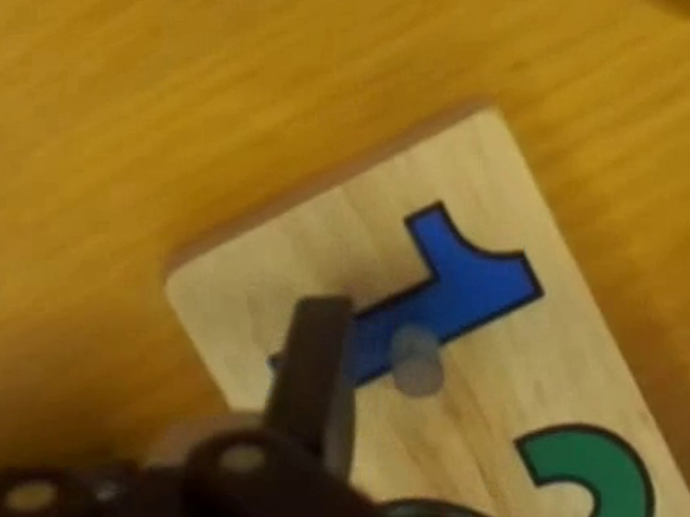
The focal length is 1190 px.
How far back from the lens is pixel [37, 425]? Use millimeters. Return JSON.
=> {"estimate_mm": 188}
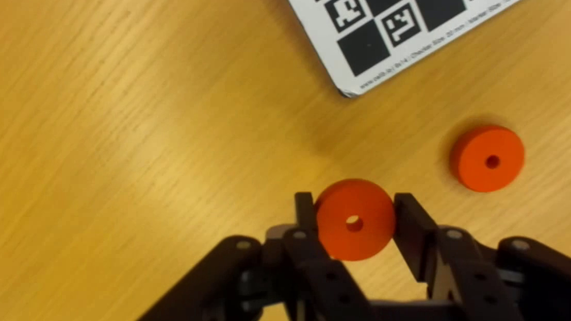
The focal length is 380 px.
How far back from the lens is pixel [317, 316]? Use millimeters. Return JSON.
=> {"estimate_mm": 85}
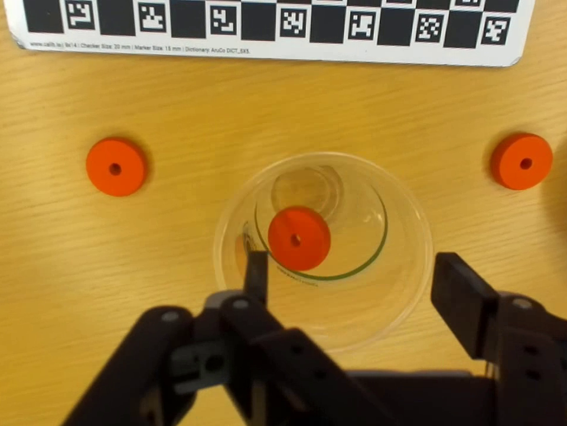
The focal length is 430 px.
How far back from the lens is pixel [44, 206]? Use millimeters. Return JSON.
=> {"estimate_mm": 283}
